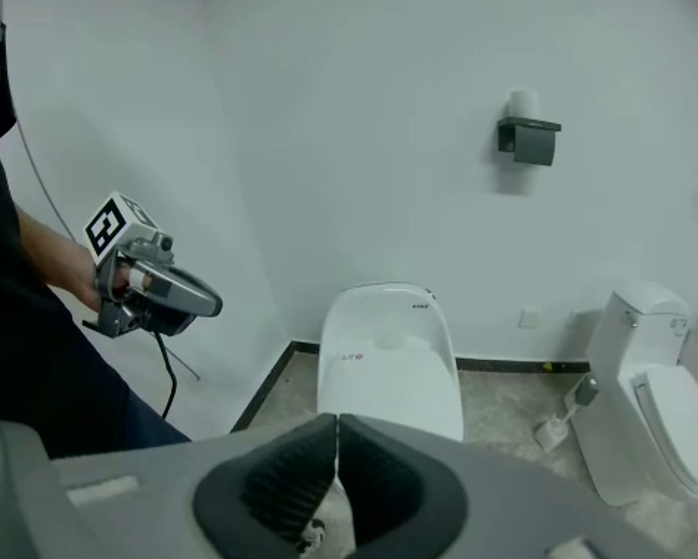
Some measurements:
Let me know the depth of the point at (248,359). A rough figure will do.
Around 98 cm
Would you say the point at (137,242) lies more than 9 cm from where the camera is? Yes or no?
Yes
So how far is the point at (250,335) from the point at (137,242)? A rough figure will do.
Around 91 cm
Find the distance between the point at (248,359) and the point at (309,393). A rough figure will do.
Around 38 cm
